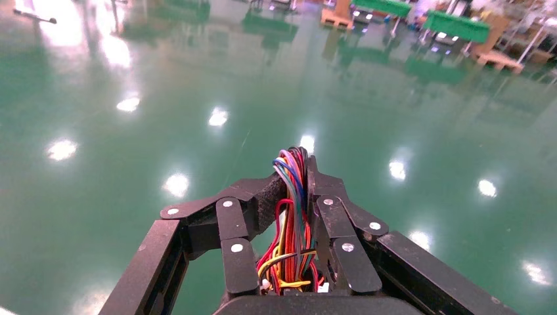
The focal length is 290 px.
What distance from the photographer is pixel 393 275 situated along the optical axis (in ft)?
0.292
